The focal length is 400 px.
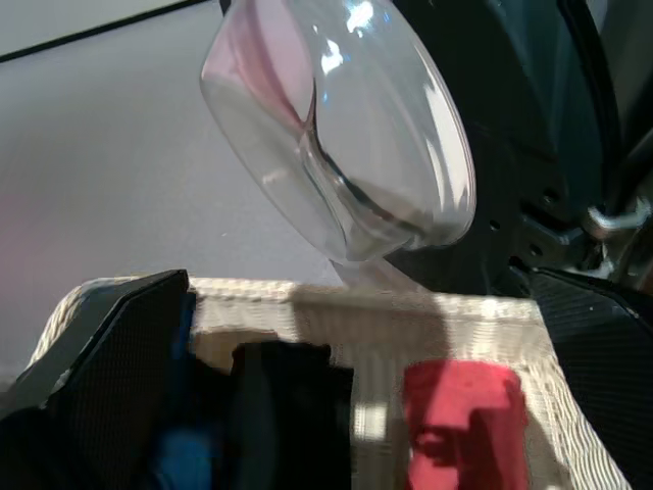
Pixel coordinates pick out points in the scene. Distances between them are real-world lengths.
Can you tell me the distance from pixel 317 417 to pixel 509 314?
167 mm

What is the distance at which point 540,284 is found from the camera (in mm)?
100

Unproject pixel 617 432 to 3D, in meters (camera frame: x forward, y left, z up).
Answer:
(0.076, -0.057, -0.036)

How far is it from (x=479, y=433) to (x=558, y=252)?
0.467 feet

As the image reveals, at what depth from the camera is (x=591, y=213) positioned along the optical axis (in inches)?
8.72

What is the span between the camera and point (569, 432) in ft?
0.985

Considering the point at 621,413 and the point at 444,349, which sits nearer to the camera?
the point at 621,413

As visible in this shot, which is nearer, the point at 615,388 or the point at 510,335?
the point at 615,388

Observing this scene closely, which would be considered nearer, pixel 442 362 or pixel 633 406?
pixel 633 406

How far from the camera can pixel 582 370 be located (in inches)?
3.38

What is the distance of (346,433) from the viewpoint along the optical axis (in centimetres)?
31.7

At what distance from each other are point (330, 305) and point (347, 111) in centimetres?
15.2

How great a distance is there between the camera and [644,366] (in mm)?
69

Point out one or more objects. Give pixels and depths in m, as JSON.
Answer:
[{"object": "door", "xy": [347, 132], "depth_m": 0.276}, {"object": "red garment", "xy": [463, 424], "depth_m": 0.293}]

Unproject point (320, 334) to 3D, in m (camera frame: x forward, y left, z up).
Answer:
(0.351, 0.003, -0.079)

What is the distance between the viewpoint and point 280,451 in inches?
11.39

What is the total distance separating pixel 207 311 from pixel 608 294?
0.327m

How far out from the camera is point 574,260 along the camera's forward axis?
0.806ft
